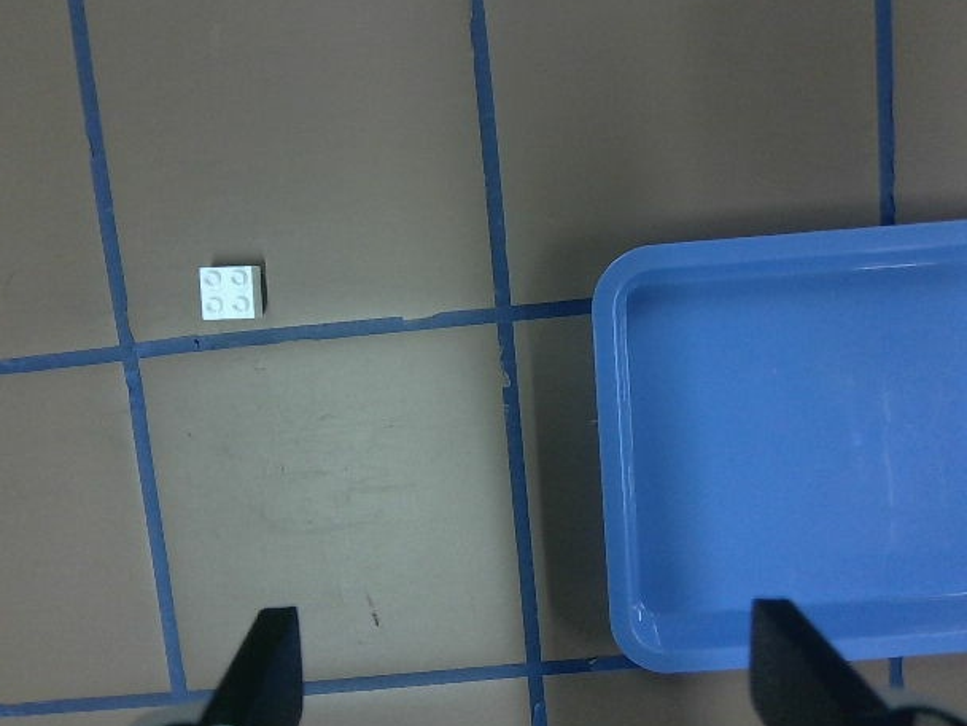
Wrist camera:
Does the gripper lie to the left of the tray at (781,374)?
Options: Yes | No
Yes
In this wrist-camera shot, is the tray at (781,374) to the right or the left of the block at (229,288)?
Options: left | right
right
